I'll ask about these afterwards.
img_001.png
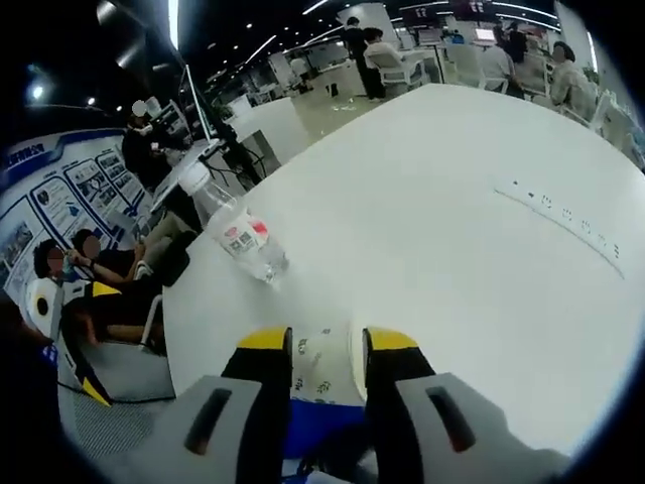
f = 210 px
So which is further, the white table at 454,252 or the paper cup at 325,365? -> white table
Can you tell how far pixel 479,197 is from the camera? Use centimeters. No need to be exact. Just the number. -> 24
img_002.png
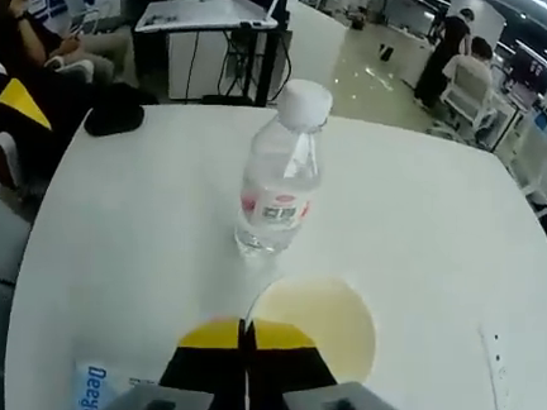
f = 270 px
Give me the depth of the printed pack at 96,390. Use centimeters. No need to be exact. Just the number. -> 14
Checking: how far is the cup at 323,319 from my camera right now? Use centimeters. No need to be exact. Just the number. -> 12
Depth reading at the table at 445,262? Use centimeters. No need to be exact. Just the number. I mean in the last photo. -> 33
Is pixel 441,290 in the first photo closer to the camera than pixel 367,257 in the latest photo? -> yes
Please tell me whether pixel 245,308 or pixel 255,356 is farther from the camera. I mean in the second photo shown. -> pixel 245,308
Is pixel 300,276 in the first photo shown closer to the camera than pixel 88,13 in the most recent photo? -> yes
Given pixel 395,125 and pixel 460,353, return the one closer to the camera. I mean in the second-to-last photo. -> pixel 460,353
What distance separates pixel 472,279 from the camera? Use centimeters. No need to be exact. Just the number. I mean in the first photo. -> 18
